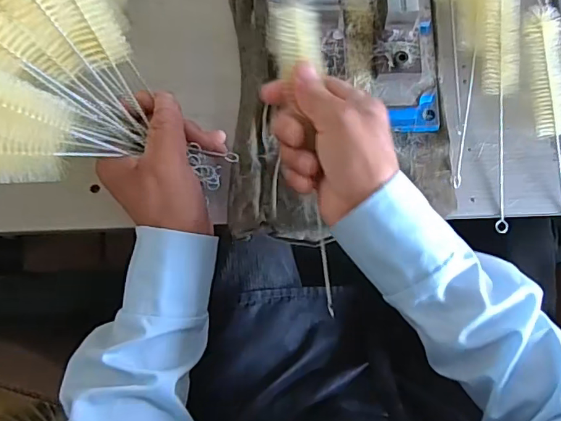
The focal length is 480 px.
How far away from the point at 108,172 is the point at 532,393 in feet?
1.145

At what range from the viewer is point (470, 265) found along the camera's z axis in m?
0.320

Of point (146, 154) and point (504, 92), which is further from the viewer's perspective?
point (504, 92)

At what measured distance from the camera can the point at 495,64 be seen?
43.2 centimetres

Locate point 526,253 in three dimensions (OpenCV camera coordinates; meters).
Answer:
(0.294, 0.051, 0.525)

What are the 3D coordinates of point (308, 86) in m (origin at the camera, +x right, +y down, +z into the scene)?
(0.023, -0.088, 0.352)

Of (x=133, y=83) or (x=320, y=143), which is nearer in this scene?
(x=320, y=143)

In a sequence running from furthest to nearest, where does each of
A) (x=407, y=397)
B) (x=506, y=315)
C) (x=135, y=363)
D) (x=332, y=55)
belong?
(x=407, y=397) → (x=332, y=55) → (x=135, y=363) → (x=506, y=315)

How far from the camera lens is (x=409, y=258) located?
12.45 inches

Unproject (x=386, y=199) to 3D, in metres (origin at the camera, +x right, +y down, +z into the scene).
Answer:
(0.073, -0.007, 0.315)

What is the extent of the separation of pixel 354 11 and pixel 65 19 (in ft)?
0.722

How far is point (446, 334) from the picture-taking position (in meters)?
0.318

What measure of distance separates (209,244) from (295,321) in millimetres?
186

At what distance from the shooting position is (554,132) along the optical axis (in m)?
0.422

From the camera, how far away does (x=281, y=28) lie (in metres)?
0.373

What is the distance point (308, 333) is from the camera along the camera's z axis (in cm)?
54.6

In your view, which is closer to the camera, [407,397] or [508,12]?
[508,12]

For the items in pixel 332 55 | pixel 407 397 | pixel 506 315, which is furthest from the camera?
pixel 407 397

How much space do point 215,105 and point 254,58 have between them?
58 mm

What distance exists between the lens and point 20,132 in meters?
0.322

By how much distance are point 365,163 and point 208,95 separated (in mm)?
211

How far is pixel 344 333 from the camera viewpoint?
54.7 centimetres

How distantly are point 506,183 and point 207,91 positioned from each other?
295mm
